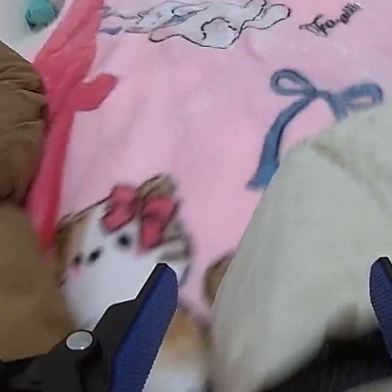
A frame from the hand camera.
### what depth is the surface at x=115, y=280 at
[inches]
I'd estimate 10.4 in.

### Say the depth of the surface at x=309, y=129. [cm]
32.8 cm.

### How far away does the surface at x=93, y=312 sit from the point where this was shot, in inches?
It's roughly 9.9 in from the lens.

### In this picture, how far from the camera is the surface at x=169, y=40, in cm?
It's roughly 53.5 cm from the lens.

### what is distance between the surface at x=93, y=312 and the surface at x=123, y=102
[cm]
Approximately 27.3 cm.

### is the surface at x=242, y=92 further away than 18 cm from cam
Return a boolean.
true

